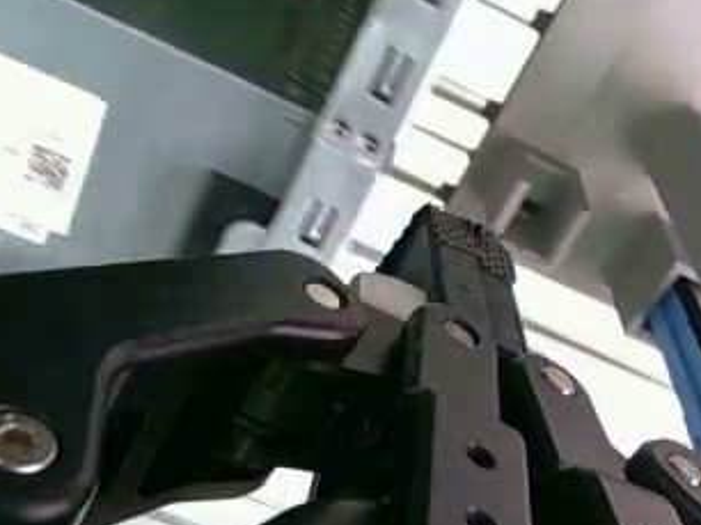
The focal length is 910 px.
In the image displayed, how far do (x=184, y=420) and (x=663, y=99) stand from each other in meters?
0.294

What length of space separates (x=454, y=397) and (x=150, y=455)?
0.035 meters

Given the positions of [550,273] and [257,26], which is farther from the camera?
[550,273]

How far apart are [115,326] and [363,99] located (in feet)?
0.353

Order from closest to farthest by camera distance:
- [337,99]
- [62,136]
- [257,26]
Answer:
[337,99] → [62,136] → [257,26]

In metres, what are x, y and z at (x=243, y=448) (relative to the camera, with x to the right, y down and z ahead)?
(-0.013, 0.023, 0.110)

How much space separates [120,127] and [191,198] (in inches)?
0.88

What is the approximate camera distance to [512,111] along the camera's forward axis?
1.177 feet

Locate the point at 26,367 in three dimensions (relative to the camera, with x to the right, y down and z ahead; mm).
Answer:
(-29, 10, 82)

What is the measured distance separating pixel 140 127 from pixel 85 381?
135mm

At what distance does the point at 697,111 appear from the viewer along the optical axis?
350 mm

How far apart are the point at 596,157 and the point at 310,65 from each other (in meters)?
0.175

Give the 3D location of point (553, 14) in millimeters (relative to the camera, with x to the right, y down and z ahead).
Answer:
(76, -92, 341)

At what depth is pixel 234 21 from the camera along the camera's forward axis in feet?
0.761

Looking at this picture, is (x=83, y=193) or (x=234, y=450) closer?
(x=234, y=450)

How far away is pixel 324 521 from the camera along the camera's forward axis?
8.8 centimetres

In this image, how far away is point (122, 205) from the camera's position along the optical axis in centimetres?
22.0

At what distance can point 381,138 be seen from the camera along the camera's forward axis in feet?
0.631

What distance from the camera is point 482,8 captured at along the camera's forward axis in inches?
13.61

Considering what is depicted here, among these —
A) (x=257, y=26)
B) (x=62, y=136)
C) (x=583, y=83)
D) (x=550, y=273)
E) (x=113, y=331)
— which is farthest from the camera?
(x=550, y=273)

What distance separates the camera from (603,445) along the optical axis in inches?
4.62

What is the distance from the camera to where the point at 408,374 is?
4.37 inches

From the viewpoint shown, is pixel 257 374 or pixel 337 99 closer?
pixel 257 374
